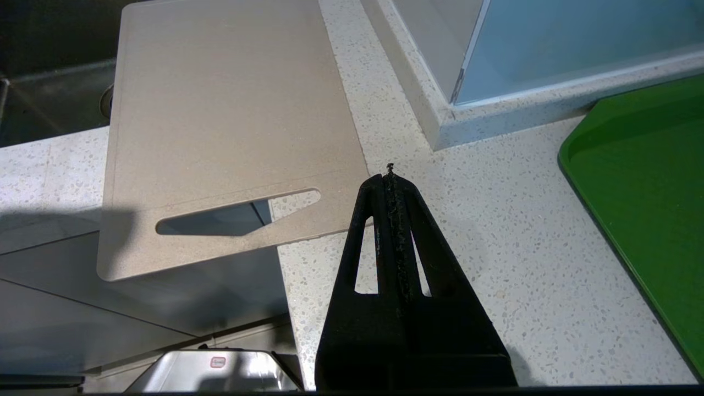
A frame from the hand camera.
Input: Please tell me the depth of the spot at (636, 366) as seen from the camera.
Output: Roughly 245 mm.
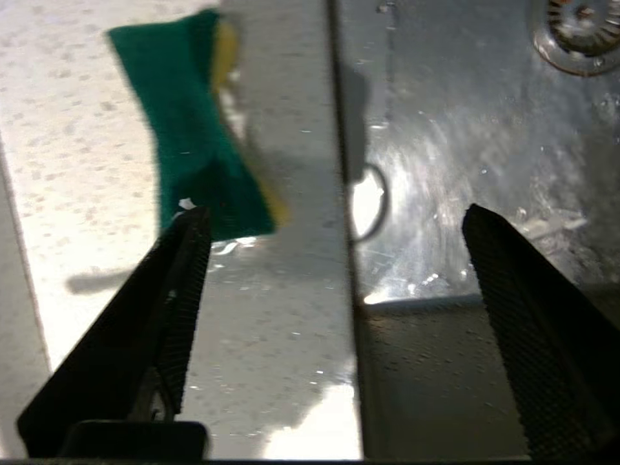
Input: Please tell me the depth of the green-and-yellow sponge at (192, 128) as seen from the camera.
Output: Roughly 172 mm.
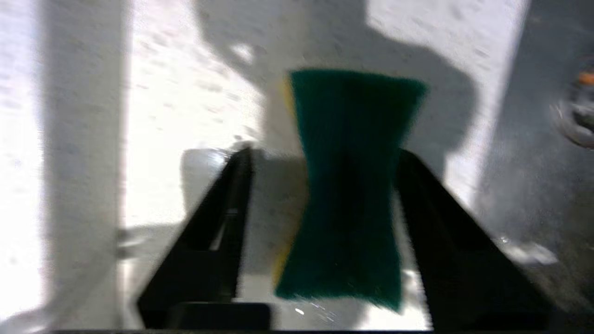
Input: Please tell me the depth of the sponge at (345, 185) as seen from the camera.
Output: Roughly 102 mm.
